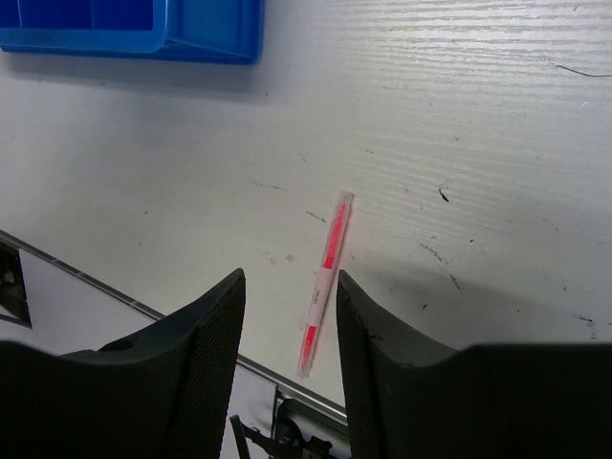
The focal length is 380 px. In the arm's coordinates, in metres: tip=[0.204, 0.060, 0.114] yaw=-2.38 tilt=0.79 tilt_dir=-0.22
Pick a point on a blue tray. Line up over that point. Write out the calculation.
Blue tray: pixel (201, 31)
Where the gripper would land: (378, 225)
Gap right in the image ≈ -0.085 m
Gap up in the image ≈ 0.110 m
Image right, in the arm's axes = (cos(yaw), sin(yaw)) = (cos(-2.38), sin(-2.38)) = (-0.724, -0.690)
Image up, in the arm's axes = (-sin(yaw), cos(yaw)) = (0.690, -0.724)
Move = gap right × image right + gap up × image up = -0.085 × (-0.724, -0.690) + 0.110 × (0.690, -0.724) = (0.137, -0.021) m
Target = tip + move = (0.204, 0.060) + (0.137, -0.021) = (0.341, 0.039) m
Length of the move = √(0.137² + (-0.021)²) = 0.139 m
Lined up before moving (within 0.02 m)? 0.139 ≥ 0.02, so no
